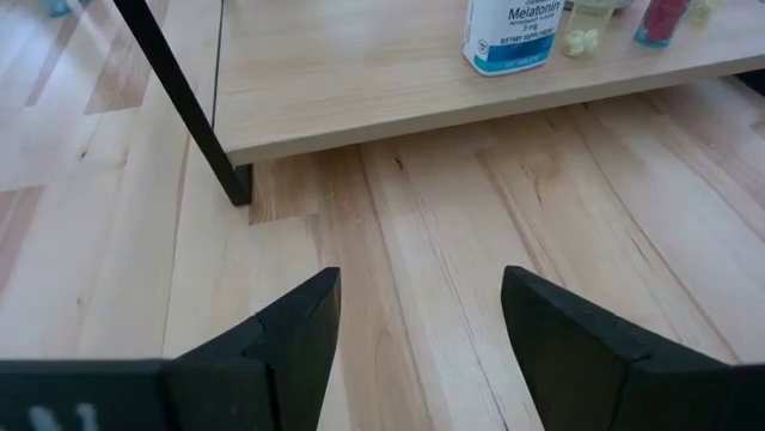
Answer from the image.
[request] Find the gripper-frame vertical offset from the pointing axis to the white bottle. Use a full sentence.
[reply] In the tool frame, the white bottle's up/down displacement from the approach line is 7.5 cm up.
[request] What forward distance along the gripper's axis separates the fingertips from the white bottle? Use a full sentence.
[reply] The along-axis distance from the fingertips to the white bottle works out to 14.7 cm.
[request] Which side would I find the white bottle on relative to my fingers, left or right? Use a full sentence.
[reply] Aligning the TCP with the white bottle requires a shift to the right.
